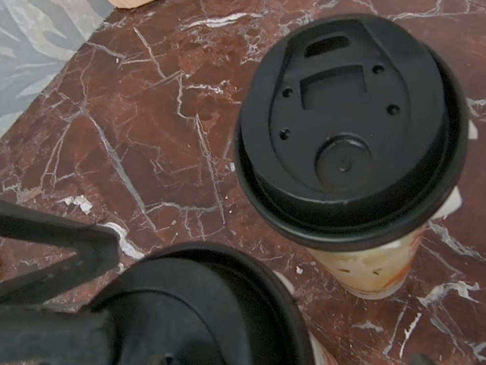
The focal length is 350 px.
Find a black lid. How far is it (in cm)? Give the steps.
Location: (351, 123)
Edges: (311, 246), (394, 23)
Size in pixels = sqrt((394 - 311)**2 + (246 - 23)**2) = 238 px
True size ~ 8.0 cm
Distance = focal length * true size / size in pixels = 350 * 8.0 / 238 = 11.8 cm
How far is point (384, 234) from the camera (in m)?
0.113
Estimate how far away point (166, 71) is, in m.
0.462
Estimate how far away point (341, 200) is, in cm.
10.9
